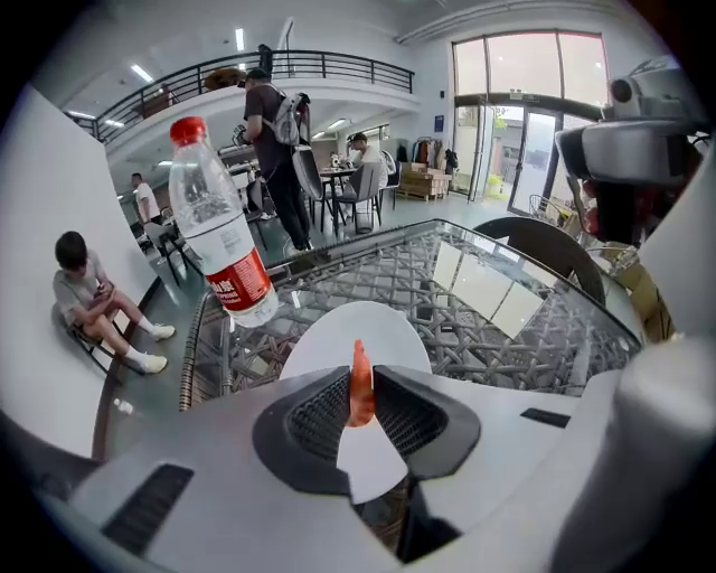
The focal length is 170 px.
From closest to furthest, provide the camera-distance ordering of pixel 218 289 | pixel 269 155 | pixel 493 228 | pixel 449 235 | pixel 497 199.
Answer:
pixel 218 289 < pixel 449 235 < pixel 493 228 < pixel 269 155 < pixel 497 199

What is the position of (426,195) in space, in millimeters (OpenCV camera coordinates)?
(1459, -1947, 3254)

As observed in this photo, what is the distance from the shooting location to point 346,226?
2091 millimetres

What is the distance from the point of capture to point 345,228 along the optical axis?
2047 millimetres

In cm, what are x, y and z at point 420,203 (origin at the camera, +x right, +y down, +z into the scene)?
(124.8, -168.8, 315.4)

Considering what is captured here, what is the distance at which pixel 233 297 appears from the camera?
0.152 m

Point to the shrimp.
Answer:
(359, 397)

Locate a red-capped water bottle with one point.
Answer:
(223, 252)

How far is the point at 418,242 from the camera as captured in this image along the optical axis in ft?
1.379

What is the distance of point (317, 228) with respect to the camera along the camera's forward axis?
2145mm

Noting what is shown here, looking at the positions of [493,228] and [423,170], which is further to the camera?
[423,170]

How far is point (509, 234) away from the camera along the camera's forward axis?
0.521 metres

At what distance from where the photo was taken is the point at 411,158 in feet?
13.469

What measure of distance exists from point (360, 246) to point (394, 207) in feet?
9.417

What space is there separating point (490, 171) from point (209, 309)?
5.091m

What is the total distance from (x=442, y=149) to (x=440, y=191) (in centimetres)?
112.0

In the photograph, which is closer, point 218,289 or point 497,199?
point 218,289

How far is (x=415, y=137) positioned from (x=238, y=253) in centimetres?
569.6

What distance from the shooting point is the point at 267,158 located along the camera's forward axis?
0.967 metres

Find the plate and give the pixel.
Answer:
(387, 328)
